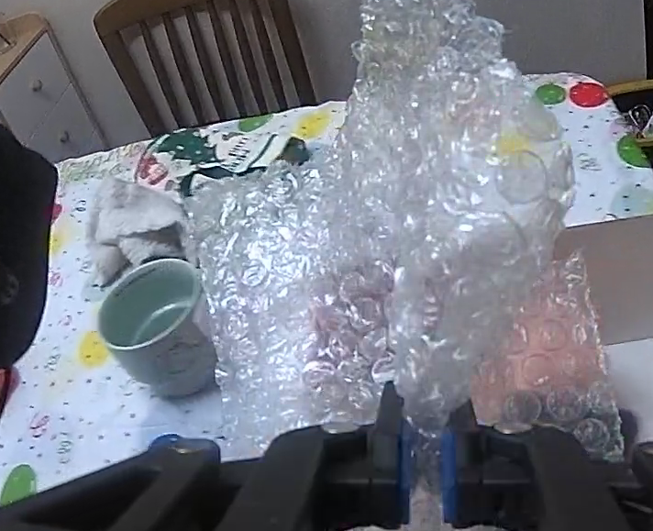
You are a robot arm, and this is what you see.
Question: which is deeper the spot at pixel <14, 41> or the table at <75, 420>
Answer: The spot at pixel <14, 41>

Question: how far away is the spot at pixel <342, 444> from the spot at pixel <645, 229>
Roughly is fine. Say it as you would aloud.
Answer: Thirty-two centimetres

